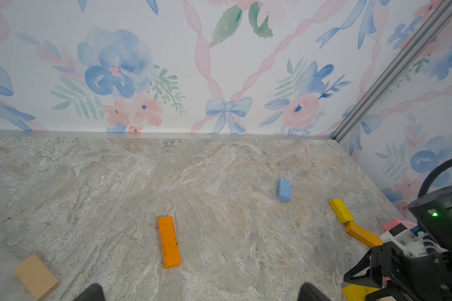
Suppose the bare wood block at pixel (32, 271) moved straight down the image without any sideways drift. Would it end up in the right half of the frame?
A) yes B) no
B)
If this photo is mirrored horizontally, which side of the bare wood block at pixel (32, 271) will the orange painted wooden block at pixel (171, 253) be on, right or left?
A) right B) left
B)
